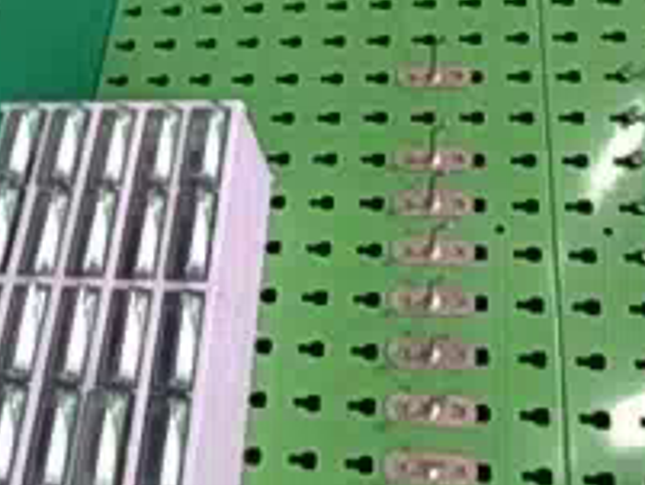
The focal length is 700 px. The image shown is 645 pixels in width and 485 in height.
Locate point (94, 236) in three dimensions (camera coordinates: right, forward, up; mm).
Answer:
(-180, 541, 5)

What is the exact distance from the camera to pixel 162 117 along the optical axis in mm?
585

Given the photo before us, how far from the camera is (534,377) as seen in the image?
0.620 metres

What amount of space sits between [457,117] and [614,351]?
0.275 metres

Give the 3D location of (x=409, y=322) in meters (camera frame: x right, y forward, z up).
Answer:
(0.080, 0.650, -0.074)

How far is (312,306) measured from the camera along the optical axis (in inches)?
26.15

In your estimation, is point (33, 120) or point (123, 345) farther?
point (33, 120)

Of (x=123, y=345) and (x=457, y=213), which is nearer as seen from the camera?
(x=123, y=345)

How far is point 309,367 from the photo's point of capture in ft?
2.115

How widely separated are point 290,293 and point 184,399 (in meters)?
0.200

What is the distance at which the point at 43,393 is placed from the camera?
508mm

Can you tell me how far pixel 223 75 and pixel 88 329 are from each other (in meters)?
0.367

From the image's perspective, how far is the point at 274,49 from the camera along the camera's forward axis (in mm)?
779

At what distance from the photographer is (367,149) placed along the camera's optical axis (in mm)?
721

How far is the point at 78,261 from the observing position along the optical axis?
21.45 inches

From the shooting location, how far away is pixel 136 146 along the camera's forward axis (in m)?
0.569

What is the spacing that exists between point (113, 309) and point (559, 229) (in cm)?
41.4

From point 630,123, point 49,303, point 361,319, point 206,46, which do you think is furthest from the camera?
point 206,46

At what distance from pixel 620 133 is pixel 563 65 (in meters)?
0.096

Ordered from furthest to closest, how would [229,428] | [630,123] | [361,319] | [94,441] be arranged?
[630,123]
[361,319]
[229,428]
[94,441]

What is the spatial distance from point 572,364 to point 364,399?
0.612 ft

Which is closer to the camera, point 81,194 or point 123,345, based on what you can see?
point 123,345

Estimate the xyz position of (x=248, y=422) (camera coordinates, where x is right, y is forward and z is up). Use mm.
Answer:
(-68, 633, -163)
